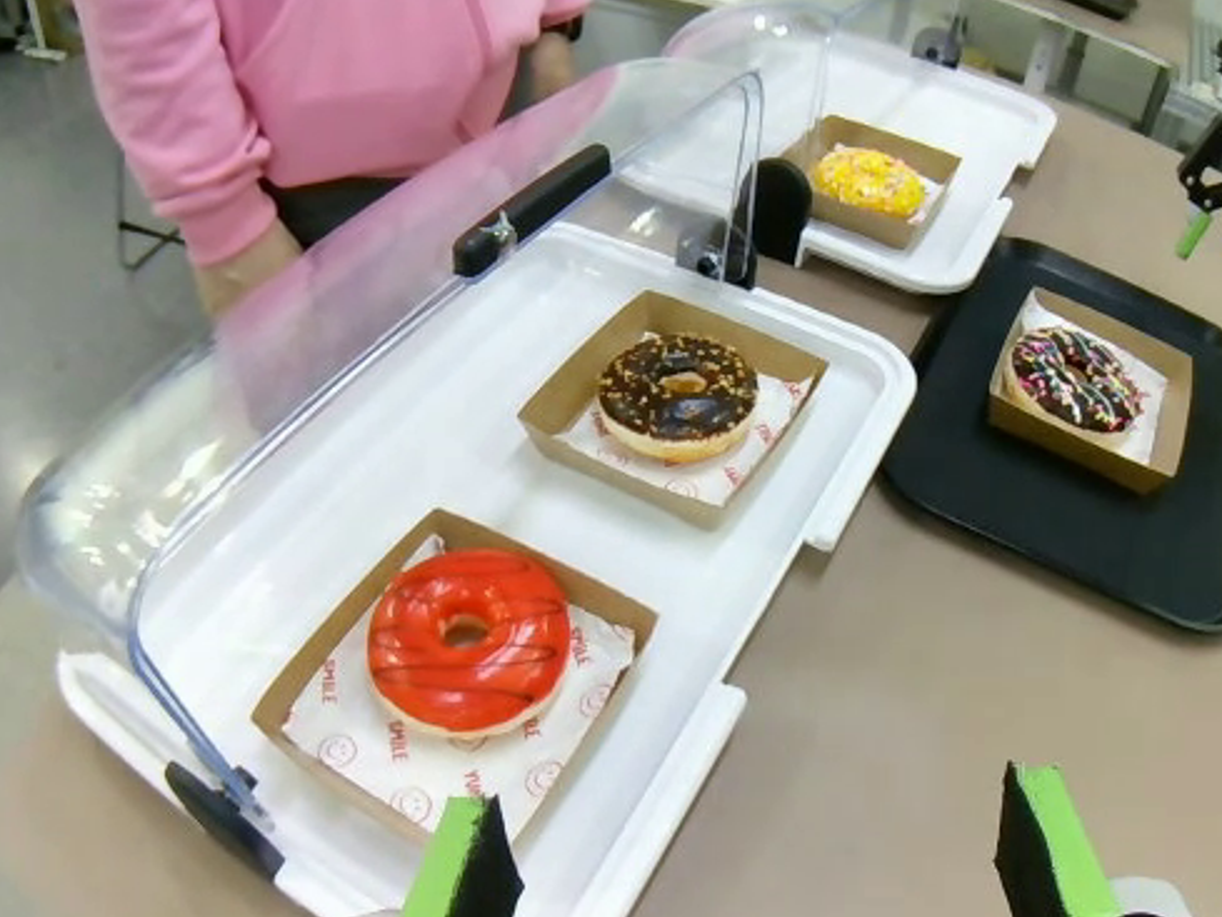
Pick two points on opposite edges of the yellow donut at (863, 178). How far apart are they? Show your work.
Real size: about 9.3 cm
Opposite edges: (815, 165), (925, 193)
Size in the image = sqrt((925 - 815)^2 + (193 - 165)^2) = 114 px
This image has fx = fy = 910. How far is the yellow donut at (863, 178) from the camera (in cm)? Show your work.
Distance = focal length * real size / size in the image = 910 * 9.3 / 114 = 74.2 cm
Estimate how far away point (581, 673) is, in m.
0.424
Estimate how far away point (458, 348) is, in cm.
57.5
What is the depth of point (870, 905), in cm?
37.5
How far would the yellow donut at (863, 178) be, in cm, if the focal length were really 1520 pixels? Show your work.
Distance = focal length * real size / size in the image = 1520 * 9.3 / 114 = 124.0 cm
